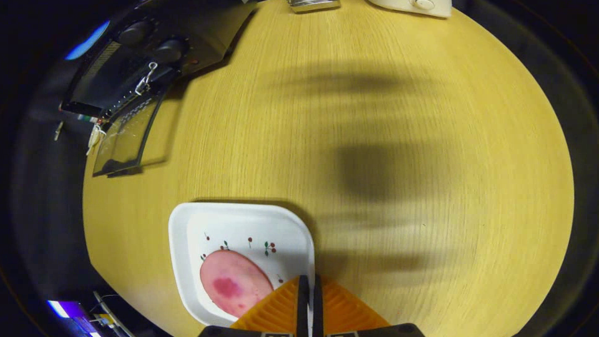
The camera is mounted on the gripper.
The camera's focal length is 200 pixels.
Would you say the white plate located at <207, 219> or the spot at <476, 210> is farther from the camera? -> The white plate located at <207, 219>.
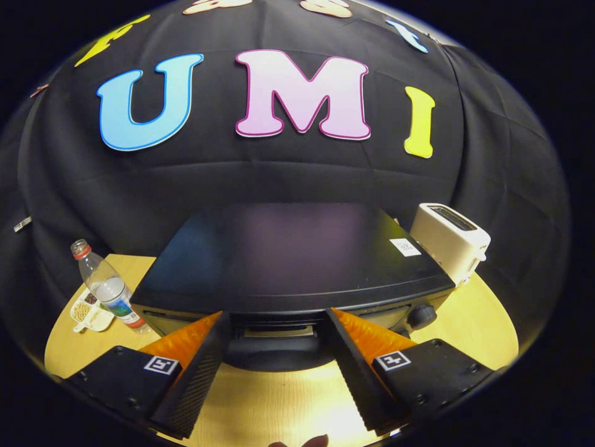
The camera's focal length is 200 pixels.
Would you say the spot at <152, 355> or the toaster oven located at <285, 261> is farther from the camera? -> The toaster oven located at <285, 261>.
